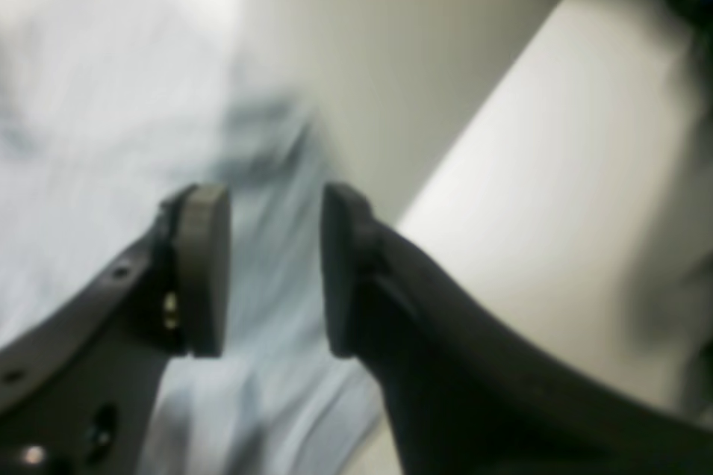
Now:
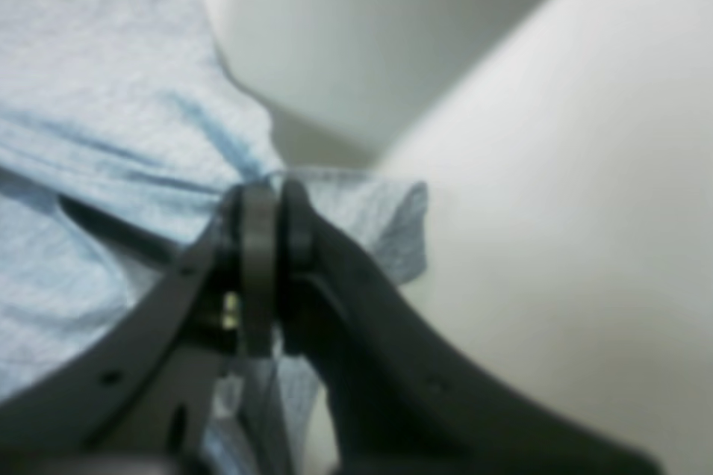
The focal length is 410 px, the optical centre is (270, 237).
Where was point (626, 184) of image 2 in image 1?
[511, 315]
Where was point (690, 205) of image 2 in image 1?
[559, 323]
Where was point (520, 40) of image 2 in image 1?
[410, 226]
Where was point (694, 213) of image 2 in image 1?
[564, 329]
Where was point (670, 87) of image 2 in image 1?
[515, 245]
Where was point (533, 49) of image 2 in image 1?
[420, 230]
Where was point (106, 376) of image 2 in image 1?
on the gripper
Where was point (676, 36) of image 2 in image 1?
[508, 212]
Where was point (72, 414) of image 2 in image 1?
on the gripper
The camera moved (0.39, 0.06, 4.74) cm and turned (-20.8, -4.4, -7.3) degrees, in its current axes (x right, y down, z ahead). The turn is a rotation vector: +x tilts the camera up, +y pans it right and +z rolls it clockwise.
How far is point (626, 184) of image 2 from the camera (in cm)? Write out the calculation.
Same point in image 1: (511, 315)
Lens distortion: small
Corrected for the turn = (511, 315) rotated by (20.8, 4.4, 7.3) degrees = (548, 198)
Disparity in x = 548 − 626 = -78 px
Pixels from centre = 548 − 270 = 278 px
Depth = (focal length × move right − pixels from centre × move ahead) ÷ disparity = (410 × 0.39 − 278 × 4.74) ÷ (-78) = (159.9 − 1317.72) ÷ (-78) = -1157.82 ÷ (-78) = 14.8 cm
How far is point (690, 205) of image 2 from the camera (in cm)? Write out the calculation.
Same point in image 1: (559, 323)
Lens distortion: too large to triangulate
Depth ≈ 14.0 cm
